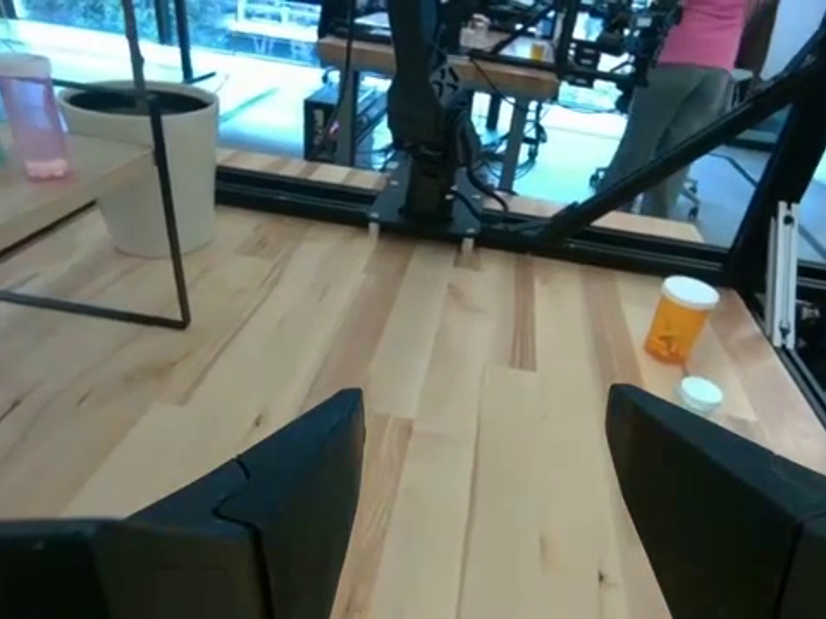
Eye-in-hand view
If the picture loses rows of pixels from its top, does the small pink bottle @ (21, 69) outlast the white cap @ (687, 291)?
no
If the white cap @ (687, 291) were moved to the other side of the small pink bottle @ (21, 69), which way would it travel in the picture, right or left?
left
In a re-render with exponential distance fog, which would show weaker contrast, the small pink bottle @ (21, 69) or the white cap @ (687, 291)?
the white cap
From the viewpoint of someone standing in front of the camera but facing away from the lens, on which side, left or right, does the small pink bottle @ (21, 69) sit relative to the white cap @ (687, 291)?
left
Lowering the maximum range of a depth filter until one of the small pink bottle @ (21, 69) or the white cap @ (687, 291) is dropped, which goes first?
the white cap
